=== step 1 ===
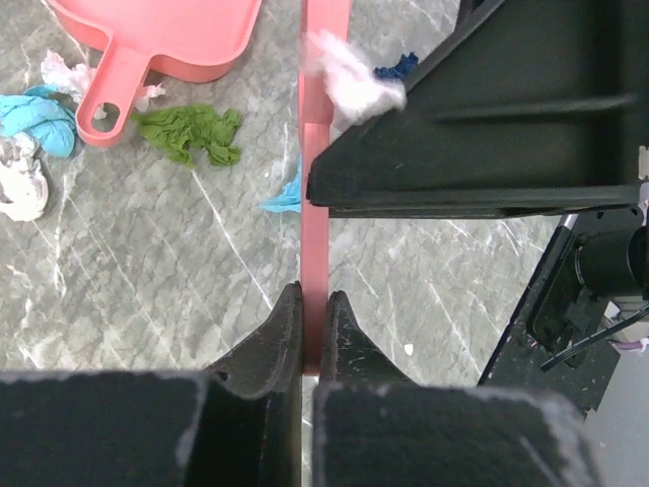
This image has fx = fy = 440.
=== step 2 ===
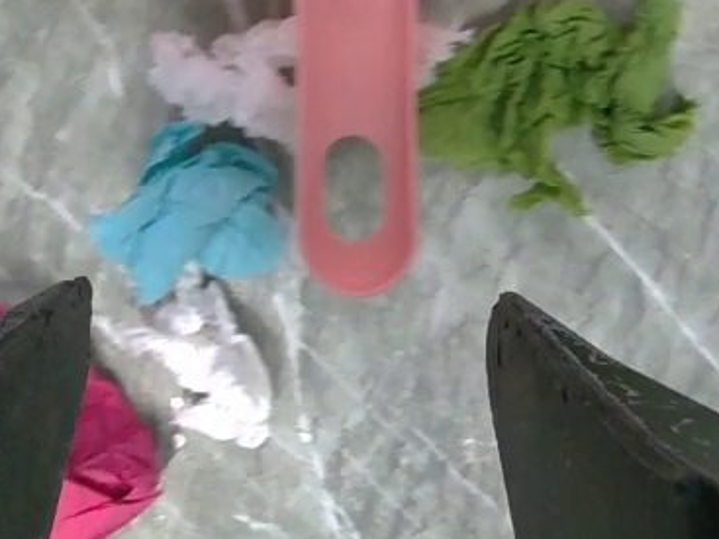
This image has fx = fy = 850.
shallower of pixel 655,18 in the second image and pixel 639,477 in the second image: pixel 639,477 in the second image
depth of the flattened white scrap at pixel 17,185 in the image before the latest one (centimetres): 27.7
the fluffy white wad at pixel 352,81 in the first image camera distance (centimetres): 10.0
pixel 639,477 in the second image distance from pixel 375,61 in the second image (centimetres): 12.3
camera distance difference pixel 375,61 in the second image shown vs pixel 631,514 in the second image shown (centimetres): 10.1
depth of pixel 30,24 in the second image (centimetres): 21.0
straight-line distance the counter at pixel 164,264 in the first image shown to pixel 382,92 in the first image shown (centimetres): 24.8
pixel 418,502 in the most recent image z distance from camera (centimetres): 24.8
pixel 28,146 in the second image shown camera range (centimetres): 21.8
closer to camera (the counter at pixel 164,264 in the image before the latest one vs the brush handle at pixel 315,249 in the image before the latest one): brush handle
